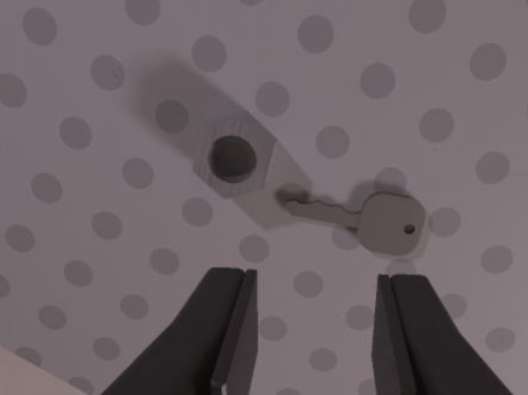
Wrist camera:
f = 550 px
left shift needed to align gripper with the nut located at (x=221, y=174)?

yes

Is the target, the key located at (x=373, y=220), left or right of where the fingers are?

right

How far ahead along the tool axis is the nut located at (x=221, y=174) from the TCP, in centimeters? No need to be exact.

9

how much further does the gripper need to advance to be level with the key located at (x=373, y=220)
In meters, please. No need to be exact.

0.09

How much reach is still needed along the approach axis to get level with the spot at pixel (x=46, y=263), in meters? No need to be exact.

0.10

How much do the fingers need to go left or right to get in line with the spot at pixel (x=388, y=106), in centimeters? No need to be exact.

2 to the right

